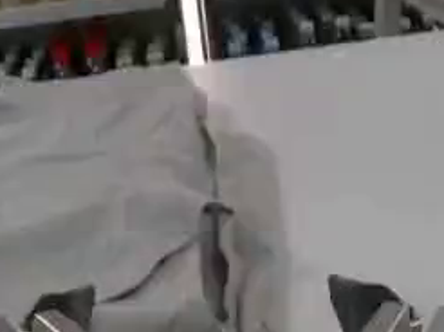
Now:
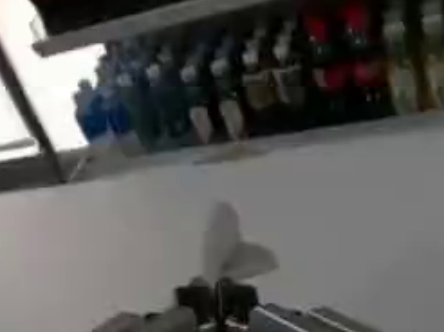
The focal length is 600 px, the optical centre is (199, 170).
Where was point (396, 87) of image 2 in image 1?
hidden
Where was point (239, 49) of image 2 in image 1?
out of view
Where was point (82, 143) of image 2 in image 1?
out of view
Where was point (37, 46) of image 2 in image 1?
out of view
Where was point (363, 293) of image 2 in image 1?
[66, 146]
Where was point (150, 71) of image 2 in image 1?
out of view
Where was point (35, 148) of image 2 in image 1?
out of view
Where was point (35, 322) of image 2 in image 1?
out of view
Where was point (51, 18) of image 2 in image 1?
out of view
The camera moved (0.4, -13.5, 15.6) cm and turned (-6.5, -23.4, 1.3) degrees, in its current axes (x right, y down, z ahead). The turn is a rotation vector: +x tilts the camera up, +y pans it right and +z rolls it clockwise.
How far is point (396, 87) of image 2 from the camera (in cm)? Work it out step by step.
Match in image 1: hidden, so can't triangulate
Estimated depth ≈ 115.4 cm
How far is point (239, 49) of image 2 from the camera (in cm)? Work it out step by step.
Match in image 1: out of view, so can't triangulate
Estimated depth ≈ 132.2 cm
